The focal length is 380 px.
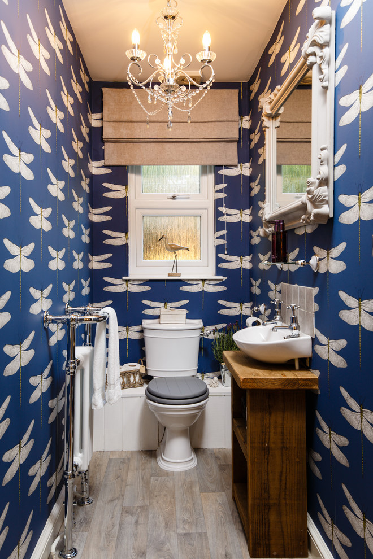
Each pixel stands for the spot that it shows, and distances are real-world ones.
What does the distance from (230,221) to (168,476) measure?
5.75ft

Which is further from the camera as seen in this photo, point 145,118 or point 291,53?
point 145,118

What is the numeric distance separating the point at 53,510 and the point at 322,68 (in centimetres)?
212

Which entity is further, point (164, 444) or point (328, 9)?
point (164, 444)

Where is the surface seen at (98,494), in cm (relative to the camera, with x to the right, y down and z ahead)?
(-45, 111, 194)

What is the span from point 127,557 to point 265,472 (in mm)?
651

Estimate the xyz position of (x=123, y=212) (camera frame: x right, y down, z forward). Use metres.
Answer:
(-0.47, -0.50, 2.78)

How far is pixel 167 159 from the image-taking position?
2.71 metres

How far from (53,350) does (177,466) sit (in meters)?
1.08

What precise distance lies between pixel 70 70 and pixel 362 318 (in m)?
1.93

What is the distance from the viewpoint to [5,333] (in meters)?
1.15

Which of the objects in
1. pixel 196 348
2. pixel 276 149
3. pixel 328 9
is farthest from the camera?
pixel 196 348

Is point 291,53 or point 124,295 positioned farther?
point 124,295

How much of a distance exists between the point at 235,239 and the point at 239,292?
399 mm

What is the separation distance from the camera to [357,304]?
1205 millimetres

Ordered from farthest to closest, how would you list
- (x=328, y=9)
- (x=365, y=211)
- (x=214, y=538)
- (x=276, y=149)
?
(x=276, y=149) → (x=214, y=538) → (x=328, y=9) → (x=365, y=211)

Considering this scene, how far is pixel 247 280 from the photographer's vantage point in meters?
2.82

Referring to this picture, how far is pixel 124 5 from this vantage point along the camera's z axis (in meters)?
1.94

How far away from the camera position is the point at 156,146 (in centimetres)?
271

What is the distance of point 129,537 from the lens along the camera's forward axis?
1.62 meters

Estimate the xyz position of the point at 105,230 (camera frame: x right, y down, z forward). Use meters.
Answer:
(-0.59, -0.36, 2.77)

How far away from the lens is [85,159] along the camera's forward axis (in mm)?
2494

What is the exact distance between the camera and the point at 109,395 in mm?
1675
